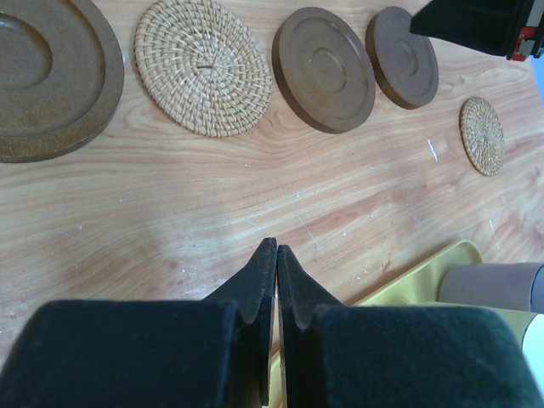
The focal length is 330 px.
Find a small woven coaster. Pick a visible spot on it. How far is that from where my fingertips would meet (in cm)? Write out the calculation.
Where the fingertips would meet: pixel (275, 248), depth ≈ 14.9 cm
Small woven coaster: pixel (482, 135), depth ≈ 43.3 cm
Ahead = object depth - fingertip depth = 43.3 - 14.9 = 28.4 cm
Right of the fingertips ≈ 27.1 cm
Down from the fingertips ≈ -11.3 cm
Straight-line distance = √(ahead² + right² + down²) = √(28.4² + 27.1² + (-11.3)²) = 40.8 cm
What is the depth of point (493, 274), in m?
0.307
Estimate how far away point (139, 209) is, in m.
0.197
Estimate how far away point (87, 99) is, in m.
0.179
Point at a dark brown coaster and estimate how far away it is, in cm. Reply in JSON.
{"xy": [403, 57], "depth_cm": 35.1}
